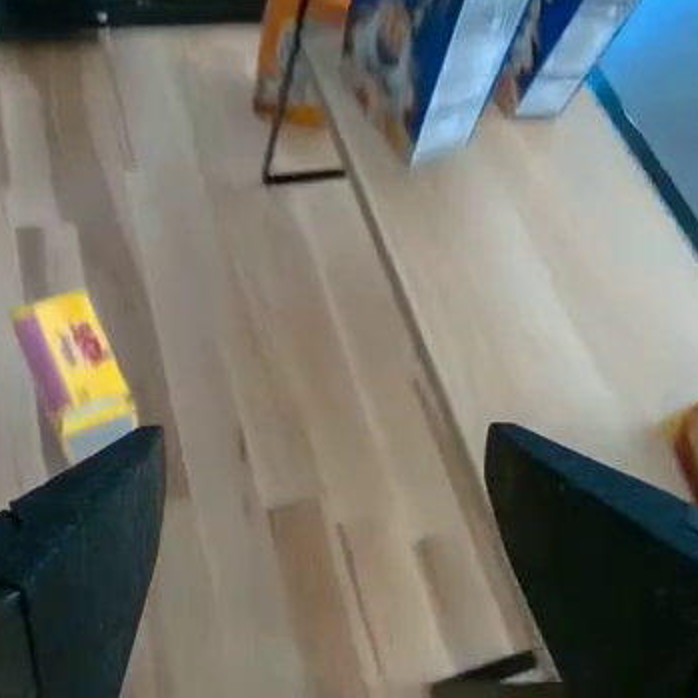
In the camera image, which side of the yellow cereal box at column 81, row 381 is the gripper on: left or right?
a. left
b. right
b
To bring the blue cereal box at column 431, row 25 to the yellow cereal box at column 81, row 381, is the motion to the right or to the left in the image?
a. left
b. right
a
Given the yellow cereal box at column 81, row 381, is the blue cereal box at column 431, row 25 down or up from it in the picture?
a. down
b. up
b
